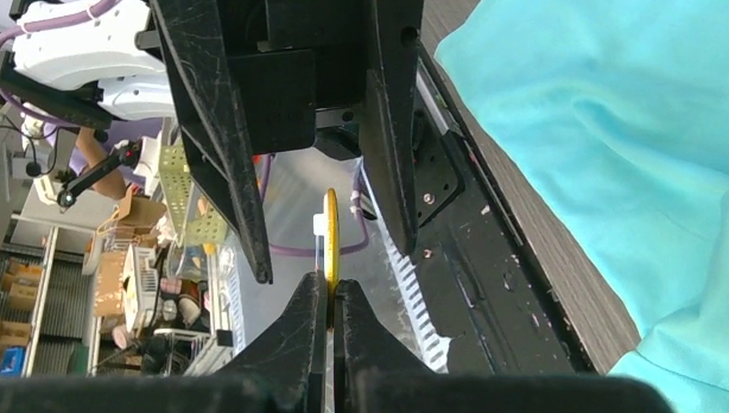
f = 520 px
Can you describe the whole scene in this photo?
A wrist camera looks past a dark gripper toward another black gripper above a workspace, with a thin yellow-edged item between them. Bright turquoise fabric lies on a wood-grain surface to the right. On the left are white robot parts, a person, and a cluttered background of baskets, boxes and shelves.
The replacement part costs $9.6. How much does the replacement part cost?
The replacement part costs $9.6.
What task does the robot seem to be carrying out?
It seems to be passing a thin yellow-edged item between two grippers.
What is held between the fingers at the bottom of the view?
A thin, yellow-edged object
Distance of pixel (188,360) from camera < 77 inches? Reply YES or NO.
NO
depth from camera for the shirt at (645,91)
Looks like 13.8 inches.
